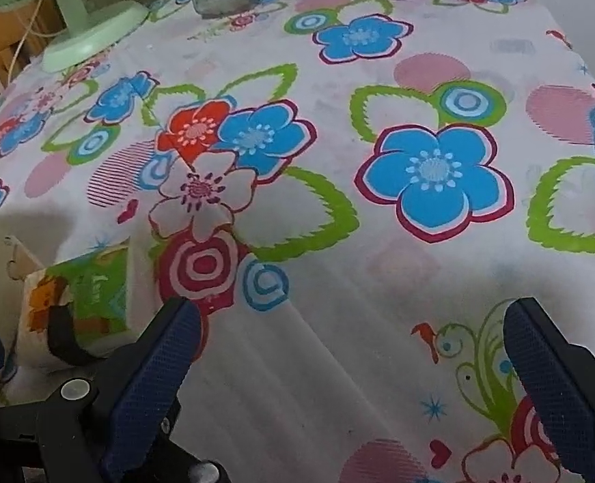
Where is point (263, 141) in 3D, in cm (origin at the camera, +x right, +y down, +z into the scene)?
(-2.2, -6.1, 25.5)

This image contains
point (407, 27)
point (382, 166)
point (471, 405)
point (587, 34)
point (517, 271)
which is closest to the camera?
point (471, 405)

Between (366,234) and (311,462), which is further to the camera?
(366,234)

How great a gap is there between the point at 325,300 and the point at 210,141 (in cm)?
14.5

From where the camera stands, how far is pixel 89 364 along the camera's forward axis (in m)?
0.18

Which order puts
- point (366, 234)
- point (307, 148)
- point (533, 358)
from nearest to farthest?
1. point (533, 358)
2. point (366, 234)
3. point (307, 148)

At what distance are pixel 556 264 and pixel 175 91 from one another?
305 mm

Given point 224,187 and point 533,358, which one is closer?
point 533,358

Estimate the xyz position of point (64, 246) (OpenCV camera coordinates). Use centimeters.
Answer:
(-14.9, 0.7, 23.9)

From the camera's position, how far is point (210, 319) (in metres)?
0.19

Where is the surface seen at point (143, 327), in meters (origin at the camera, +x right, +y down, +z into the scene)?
(-0.069, 0.039, 0.176)

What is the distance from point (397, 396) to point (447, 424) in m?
0.02

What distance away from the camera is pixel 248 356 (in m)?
0.17

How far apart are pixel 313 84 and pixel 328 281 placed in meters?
0.16

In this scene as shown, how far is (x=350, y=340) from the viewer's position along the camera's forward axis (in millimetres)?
165

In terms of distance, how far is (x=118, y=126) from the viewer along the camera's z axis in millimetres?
317

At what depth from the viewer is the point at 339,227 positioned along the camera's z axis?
20.1cm

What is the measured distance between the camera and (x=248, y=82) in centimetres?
30.8

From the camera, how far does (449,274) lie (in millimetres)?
171

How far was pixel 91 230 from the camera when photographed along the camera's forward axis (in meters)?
0.24

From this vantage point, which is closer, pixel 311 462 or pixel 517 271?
pixel 311 462

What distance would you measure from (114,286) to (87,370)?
0.05m

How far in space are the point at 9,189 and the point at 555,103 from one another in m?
0.43
